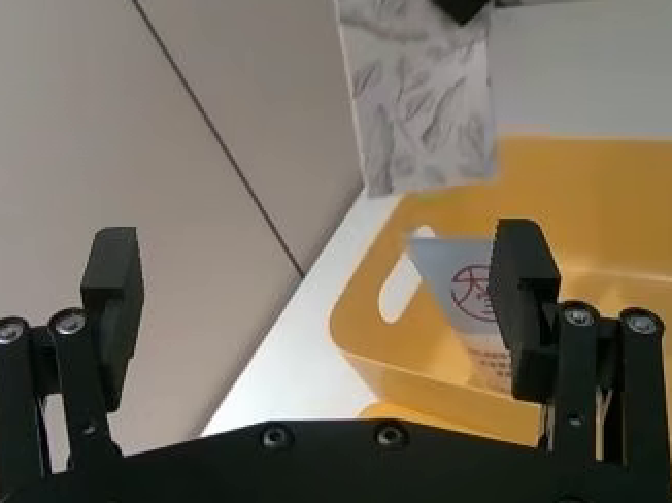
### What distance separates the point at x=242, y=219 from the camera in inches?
25.9 inches

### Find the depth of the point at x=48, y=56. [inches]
19.1 inches

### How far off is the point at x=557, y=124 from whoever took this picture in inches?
29.2 inches

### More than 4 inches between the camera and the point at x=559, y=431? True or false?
true

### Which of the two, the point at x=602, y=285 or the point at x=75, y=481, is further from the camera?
the point at x=602, y=285

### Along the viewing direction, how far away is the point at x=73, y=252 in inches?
20.6 inches

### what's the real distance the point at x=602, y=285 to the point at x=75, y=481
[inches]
20.3 inches

